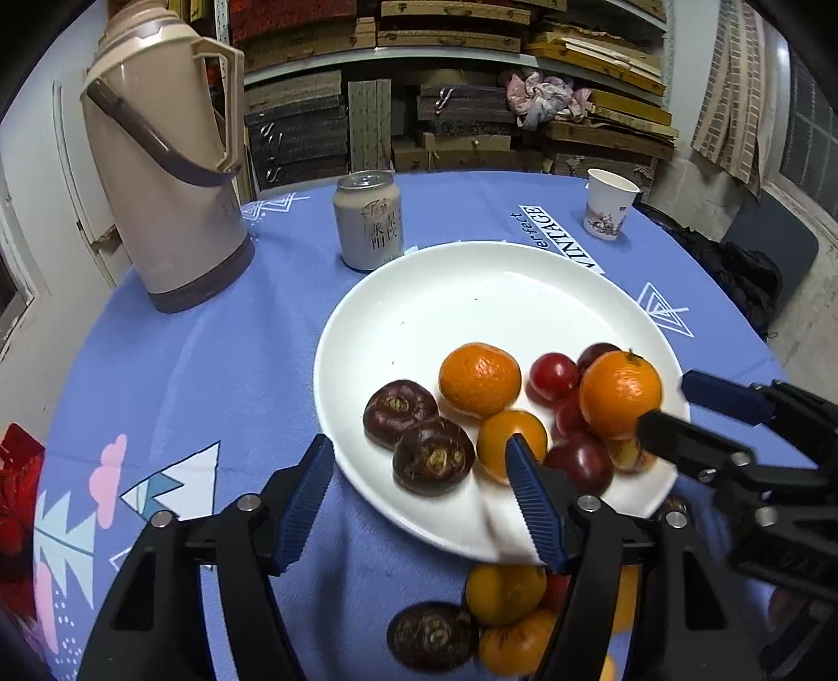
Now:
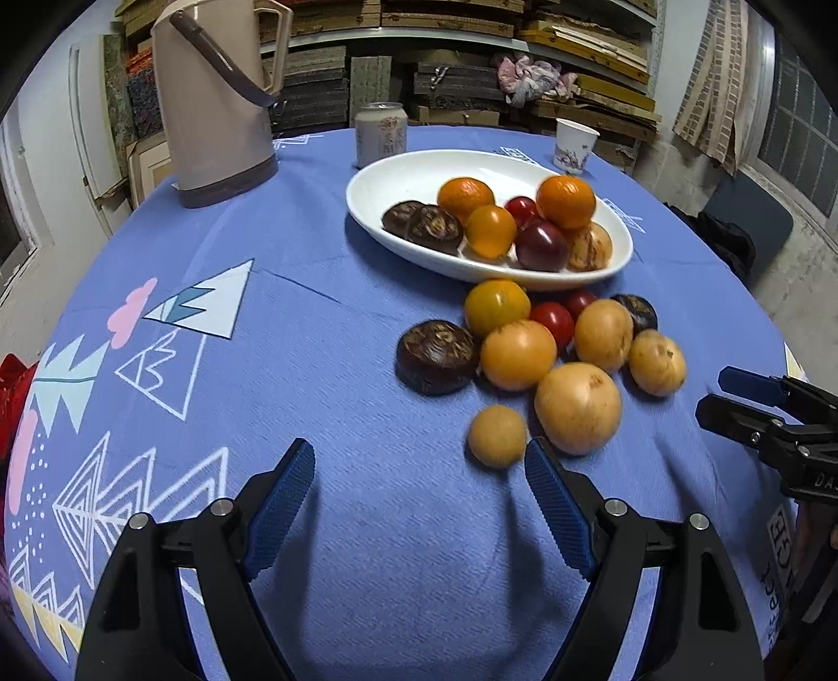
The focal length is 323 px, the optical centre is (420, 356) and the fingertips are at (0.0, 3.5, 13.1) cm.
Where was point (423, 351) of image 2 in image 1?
[416, 653]
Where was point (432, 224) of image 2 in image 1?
[429, 460]
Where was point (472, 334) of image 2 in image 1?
[472, 620]
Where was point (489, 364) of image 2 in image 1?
[486, 662]
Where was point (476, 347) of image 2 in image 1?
[474, 640]
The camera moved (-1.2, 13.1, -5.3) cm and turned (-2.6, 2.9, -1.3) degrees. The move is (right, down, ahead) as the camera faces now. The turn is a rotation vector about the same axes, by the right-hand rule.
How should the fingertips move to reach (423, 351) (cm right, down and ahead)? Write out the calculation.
Match in image 1: (416, 653)
Lens distortion: too large to triangulate
Estimated depth ≈ 15.7 cm
Right of the camera = (x − centre x) × depth ÷ focal length = (423 − 420) × 15.7 ÷ 323 = 0.1 cm
Down from the camera = (y − centre y) × depth ÷ focal length = (351 − 356) × 15.7 ÷ 323 = -0.2 cm
From the fingertips = (right, down, depth) − fingertips = (0.1, -0.2, 15.7) − (0.0, 3.5, 13.1) = (0.1, -3.7, 2.6) cm
Between the fingers? no
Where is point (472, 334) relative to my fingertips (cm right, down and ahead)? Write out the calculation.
Match in image 1: (472, 620)
Lens distortion: too large to triangulate
Estimated depth ≈ 17.7 cm
Right of the camera = (x − centre x) × depth ÷ focal length = (472 − 420) × 17.7 ÷ 323 = 2.8 cm
Down from the camera = (y − centre y) × depth ÷ focal length = (334 − 356) × 17.7 ÷ 323 = -1.2 cm
From the fingertips = (right, down, depth) − fingertips = (2.8, -1.2, 17.7) − (0.0, 3.5, 13.1) = (2.8, -4.7, 4.6) cm
Between the fingers? no
